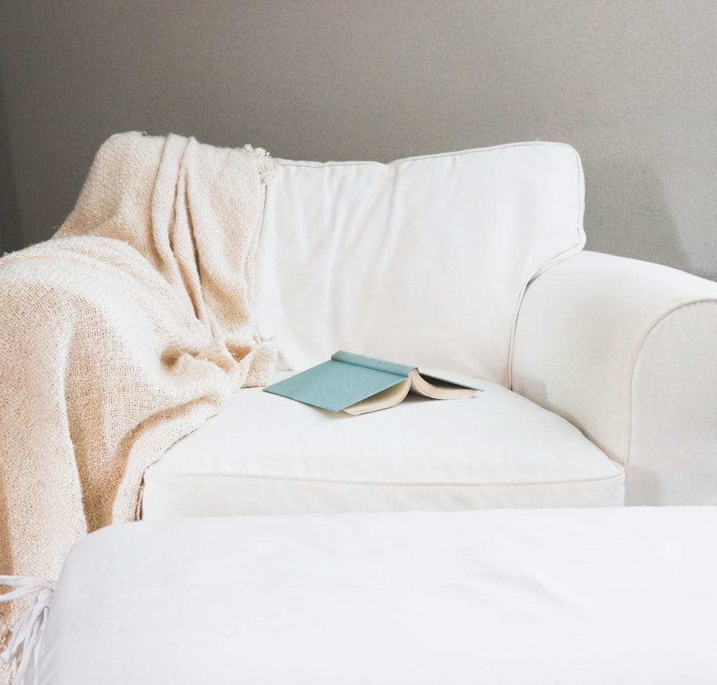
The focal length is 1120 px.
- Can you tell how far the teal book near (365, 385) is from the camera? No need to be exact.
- 1.6m
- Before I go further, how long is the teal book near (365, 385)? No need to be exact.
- 0.3m
